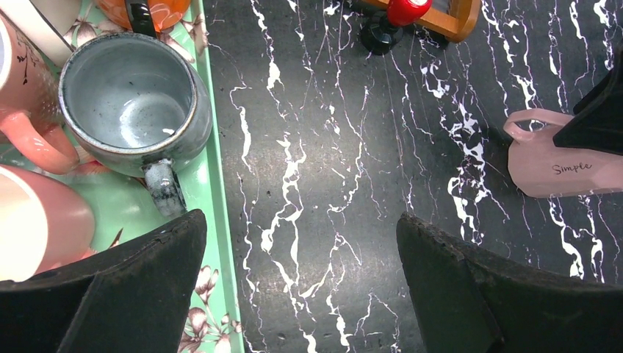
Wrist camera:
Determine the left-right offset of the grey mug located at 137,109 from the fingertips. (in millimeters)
left by 141
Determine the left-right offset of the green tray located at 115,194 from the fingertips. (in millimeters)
left by 159
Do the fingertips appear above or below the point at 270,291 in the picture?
above
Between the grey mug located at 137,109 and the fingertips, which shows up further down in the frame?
the fingertips
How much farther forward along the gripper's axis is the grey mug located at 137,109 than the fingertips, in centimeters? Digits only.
13.5
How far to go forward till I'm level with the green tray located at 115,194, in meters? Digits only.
0.079
